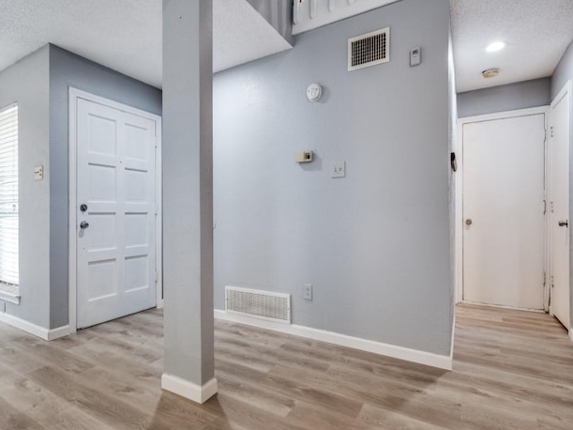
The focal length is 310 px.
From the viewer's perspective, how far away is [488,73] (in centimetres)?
323

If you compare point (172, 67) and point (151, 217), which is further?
point (151, 217)

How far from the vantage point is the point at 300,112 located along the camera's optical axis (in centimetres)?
267

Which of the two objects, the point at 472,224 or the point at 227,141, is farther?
the point at 472,224

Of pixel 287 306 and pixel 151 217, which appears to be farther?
pixel 151 217

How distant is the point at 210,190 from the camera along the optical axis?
5.87 ft

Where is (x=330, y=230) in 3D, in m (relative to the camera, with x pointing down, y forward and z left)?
(0.13, 2.54, -0.36)

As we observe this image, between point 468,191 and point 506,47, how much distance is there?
1590 millimetres

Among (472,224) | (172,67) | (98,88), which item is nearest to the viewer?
(172,67)

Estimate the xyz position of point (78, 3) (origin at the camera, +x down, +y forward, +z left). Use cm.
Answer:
(-146, 213, 144)

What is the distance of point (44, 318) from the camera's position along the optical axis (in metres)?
2.63

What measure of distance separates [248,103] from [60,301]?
7.99 ft

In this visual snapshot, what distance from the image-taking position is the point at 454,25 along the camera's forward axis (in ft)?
7.85

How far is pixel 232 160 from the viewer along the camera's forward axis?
303 centimetres

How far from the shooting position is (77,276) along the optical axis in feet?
9.14

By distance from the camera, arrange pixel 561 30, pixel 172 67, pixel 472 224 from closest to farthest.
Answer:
pixel 172 67 → pixel 561 30 → pixel 472 224

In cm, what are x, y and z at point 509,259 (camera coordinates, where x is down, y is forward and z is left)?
(50, 356, -252)

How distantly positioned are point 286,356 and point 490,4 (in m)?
2.84

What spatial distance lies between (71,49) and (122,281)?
2.19 meters

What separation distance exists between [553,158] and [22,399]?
4.75 meters

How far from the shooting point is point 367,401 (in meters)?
1.73

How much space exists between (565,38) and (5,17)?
439 centimetres

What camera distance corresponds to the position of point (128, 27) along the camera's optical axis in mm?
2405
